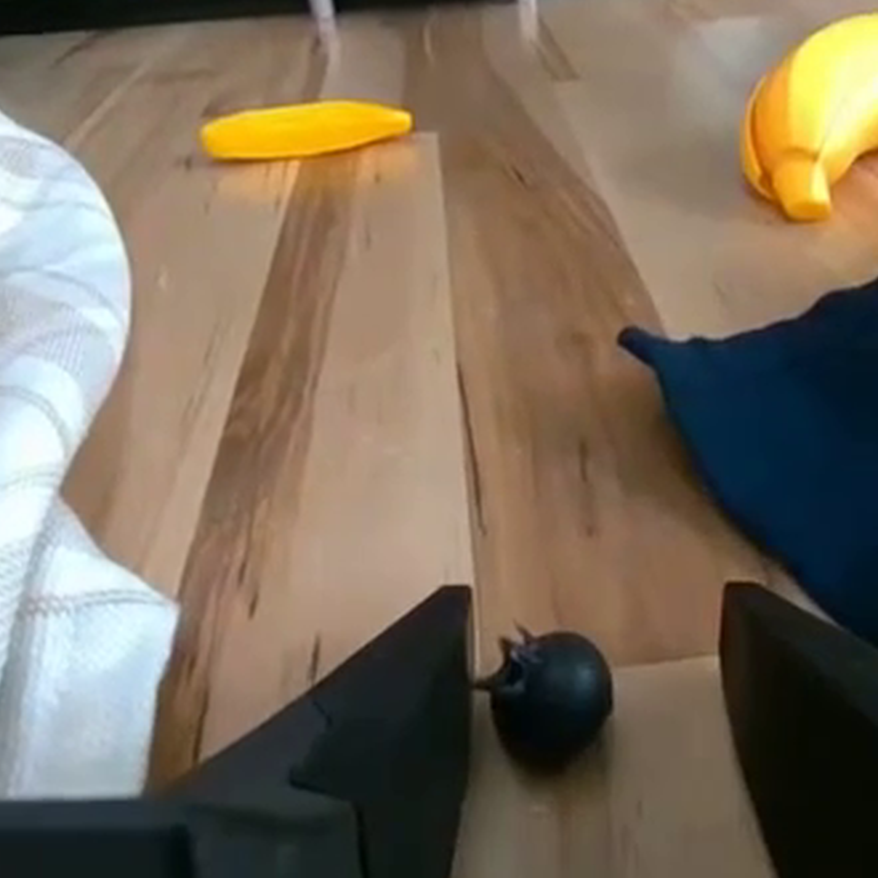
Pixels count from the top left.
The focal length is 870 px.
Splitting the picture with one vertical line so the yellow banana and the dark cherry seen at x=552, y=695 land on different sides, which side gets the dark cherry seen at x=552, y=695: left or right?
left
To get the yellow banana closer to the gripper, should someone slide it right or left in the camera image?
left
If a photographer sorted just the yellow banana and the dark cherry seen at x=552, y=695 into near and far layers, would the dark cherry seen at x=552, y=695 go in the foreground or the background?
the foreground
